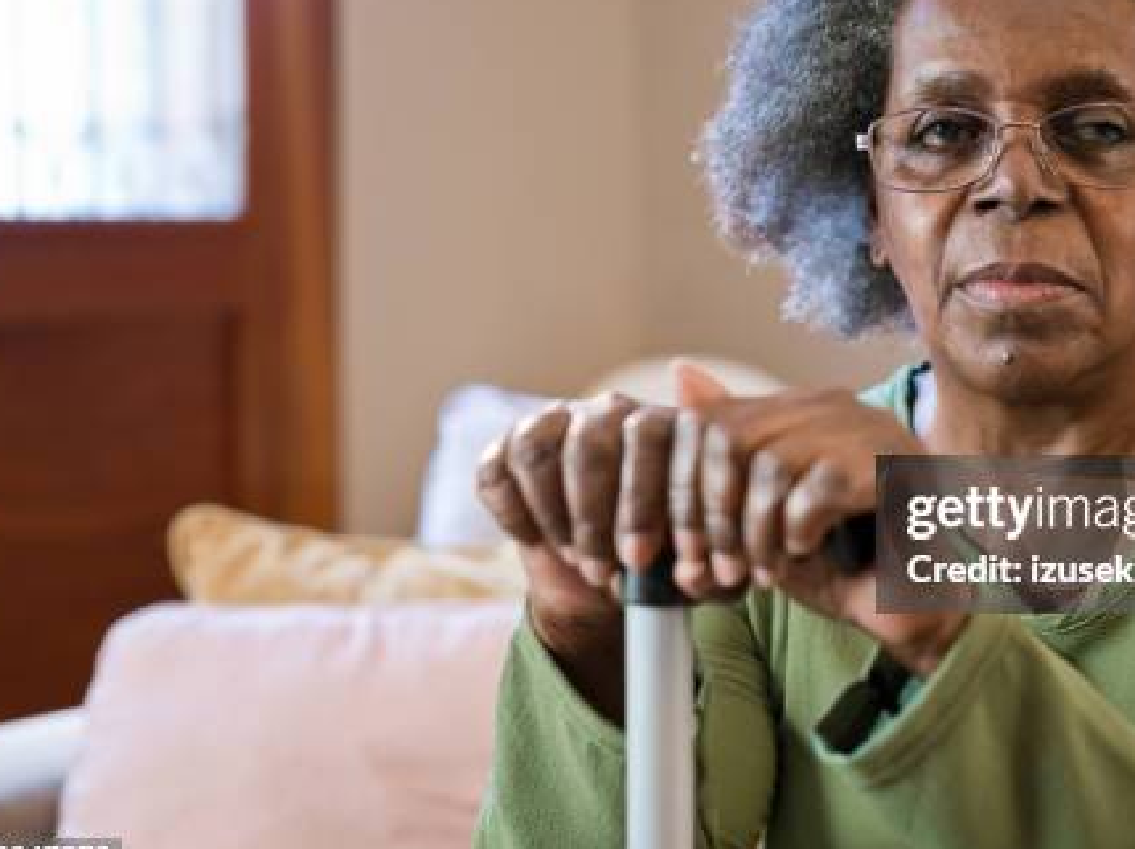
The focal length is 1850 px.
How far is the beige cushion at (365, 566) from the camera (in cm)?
177.5
